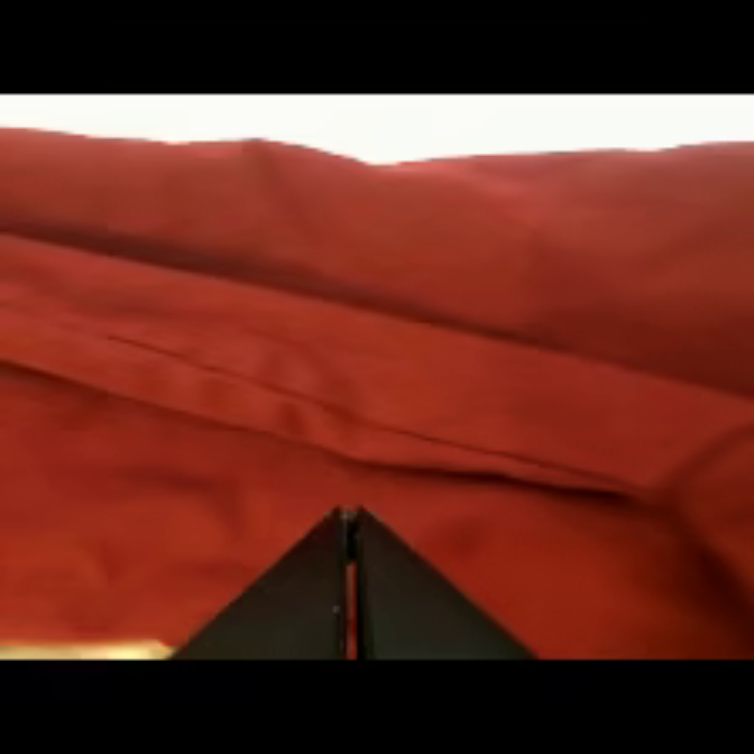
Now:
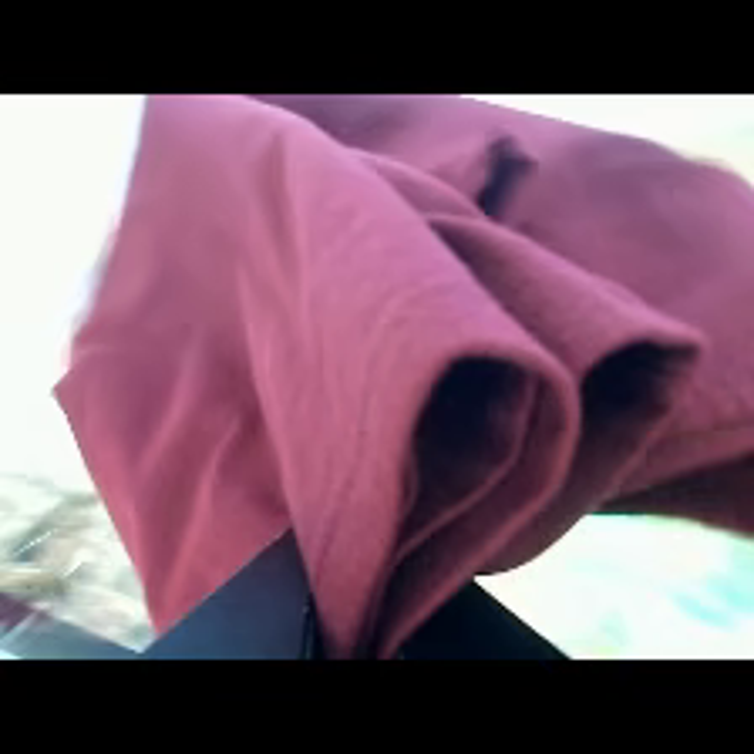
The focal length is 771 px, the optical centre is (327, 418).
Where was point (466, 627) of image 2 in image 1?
on the gripper
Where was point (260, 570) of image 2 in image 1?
on the gripper
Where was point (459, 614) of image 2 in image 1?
on the gripper
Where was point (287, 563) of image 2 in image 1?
on the gripper
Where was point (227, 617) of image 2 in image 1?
on the gripper
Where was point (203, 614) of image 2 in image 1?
on the gripper
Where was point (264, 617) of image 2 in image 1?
on the gripper
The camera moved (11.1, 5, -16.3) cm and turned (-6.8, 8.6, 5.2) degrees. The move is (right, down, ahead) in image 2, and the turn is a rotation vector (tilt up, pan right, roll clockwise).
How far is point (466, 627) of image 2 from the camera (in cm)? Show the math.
In image 1: it moves with the camera, so can't triangulate
Depth ≈ 11.1 cm
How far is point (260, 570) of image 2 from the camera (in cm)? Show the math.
In image 1: it moves with the camera, so can't triangulate
Depth ≈ 13.1 cm
